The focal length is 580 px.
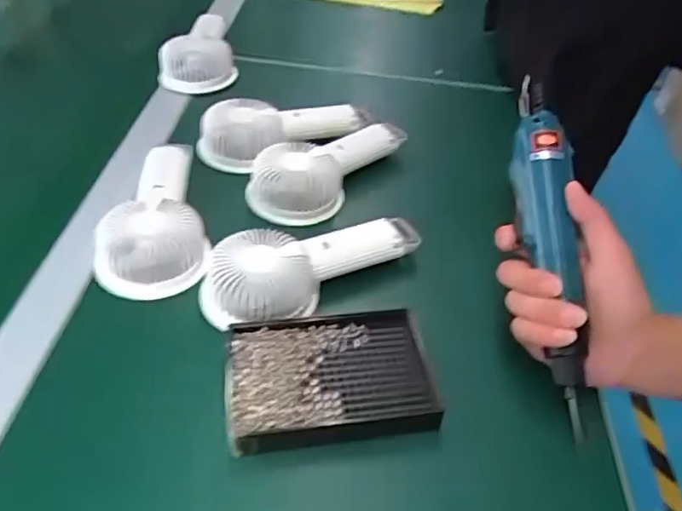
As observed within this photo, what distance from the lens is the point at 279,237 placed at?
0.460 meters

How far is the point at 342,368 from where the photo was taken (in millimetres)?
407

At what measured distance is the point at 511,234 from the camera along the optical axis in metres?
0.424

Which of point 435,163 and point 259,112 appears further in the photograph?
point 435,163

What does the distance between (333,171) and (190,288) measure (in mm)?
182

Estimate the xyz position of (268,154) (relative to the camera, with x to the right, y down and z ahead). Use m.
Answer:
(-0.068, -0.095, 0.543)

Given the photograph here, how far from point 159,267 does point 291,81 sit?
0.445 m

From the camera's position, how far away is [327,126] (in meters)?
0.616

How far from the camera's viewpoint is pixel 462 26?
996 millimetres

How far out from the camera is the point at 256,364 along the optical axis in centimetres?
39.6

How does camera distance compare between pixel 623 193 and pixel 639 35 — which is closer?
pixel 639 35

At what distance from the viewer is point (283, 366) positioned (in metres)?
0.399

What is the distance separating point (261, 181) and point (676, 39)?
1.632 feet

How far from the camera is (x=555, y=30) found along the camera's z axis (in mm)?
663

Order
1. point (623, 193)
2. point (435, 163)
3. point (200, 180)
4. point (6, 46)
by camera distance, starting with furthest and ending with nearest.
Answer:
1. point (623, 193)
2. point (6, 46)
3. point (435, 163)
4. point (200, 180)

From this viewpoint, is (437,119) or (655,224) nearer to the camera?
(437,119)

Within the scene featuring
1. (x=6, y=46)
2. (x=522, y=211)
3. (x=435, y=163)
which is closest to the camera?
(x=522, y=211)

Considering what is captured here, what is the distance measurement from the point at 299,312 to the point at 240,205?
16.2 centimetres

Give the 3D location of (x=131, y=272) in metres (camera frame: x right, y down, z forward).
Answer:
(-0.164, 0.013, 0.451)

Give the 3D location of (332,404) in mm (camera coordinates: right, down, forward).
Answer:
(-6, 99, 385)

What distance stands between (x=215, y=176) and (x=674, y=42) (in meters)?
0.532

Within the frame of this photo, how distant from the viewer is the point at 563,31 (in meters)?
0.659

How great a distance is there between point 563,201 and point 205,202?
0.336 m
